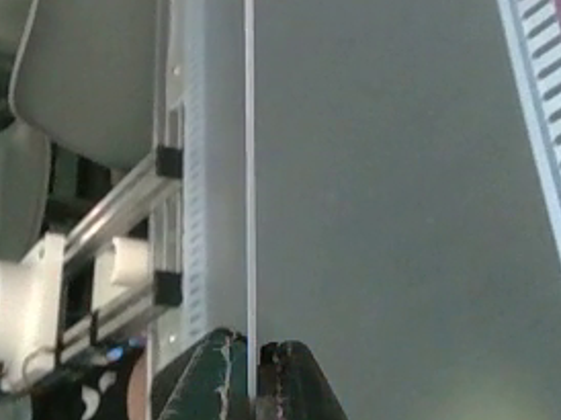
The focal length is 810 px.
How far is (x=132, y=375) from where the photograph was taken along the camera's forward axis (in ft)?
2.66

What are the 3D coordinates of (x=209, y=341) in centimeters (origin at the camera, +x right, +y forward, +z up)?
(-0.8, 9.5, -1.5)

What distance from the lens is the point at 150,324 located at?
2.282 feet

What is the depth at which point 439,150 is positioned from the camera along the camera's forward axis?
0.42 meters

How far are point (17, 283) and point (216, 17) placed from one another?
0.39 m

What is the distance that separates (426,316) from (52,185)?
1.09 meters

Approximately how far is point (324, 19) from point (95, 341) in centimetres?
38.7

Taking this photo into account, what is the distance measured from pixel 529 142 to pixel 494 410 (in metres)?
0.12

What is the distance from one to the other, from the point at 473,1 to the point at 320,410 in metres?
0.37

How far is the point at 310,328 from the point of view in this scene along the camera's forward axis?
50.2 centimetres

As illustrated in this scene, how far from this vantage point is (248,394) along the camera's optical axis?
83mm

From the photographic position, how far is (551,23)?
14.12 inches

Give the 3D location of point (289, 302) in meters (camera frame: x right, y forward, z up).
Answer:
(0.005, 0.528, -0.057)

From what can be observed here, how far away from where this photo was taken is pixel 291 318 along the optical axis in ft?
1.72

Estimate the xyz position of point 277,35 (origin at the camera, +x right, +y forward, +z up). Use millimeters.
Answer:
(-2, 601, 132)

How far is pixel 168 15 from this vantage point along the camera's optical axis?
2.693ft

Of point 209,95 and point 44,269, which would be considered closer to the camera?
point 209,95

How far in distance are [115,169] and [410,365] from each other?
20.15 inches

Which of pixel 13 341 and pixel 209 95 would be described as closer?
pixel 209 95

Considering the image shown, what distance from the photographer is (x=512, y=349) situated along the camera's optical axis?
359mm
